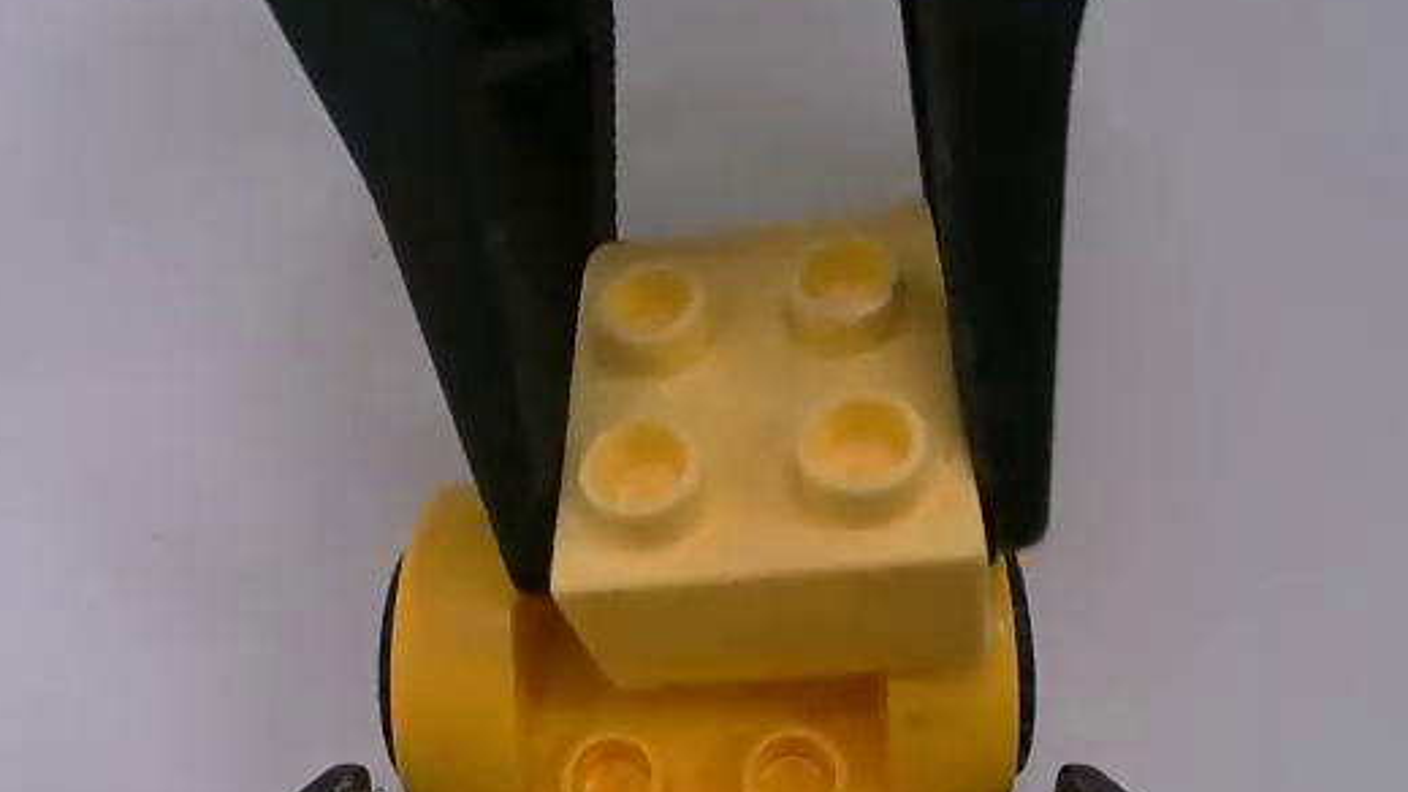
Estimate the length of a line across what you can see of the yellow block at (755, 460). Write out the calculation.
Physical size ≈ 3.9 cm
Endpoints: (728, 241), (783, 677)
Size in pixels = √((783 − 728)² + (677 − 241)²) = 439 px
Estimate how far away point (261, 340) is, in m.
0.16
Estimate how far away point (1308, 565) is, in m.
0.13
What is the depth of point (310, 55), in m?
0.07
